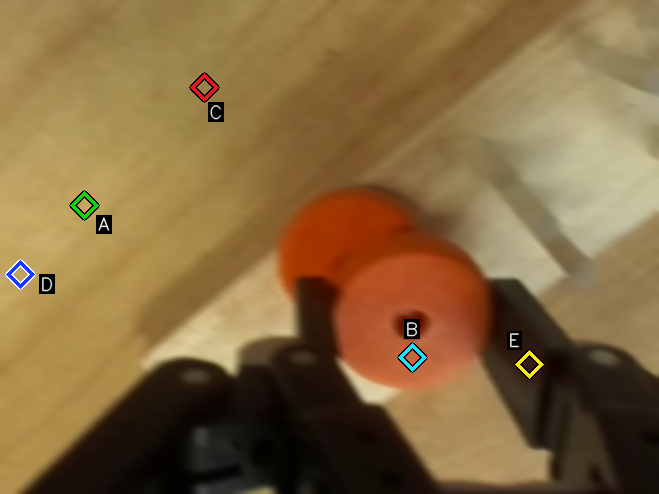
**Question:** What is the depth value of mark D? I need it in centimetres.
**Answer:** 20.1 cm

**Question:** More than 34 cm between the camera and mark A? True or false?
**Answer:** false

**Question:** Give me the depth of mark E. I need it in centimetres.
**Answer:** 14.4 cm

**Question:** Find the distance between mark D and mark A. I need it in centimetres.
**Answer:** 2.9 cm

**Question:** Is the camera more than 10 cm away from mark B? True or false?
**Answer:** true

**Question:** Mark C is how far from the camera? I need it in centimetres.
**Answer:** 18.4 cm

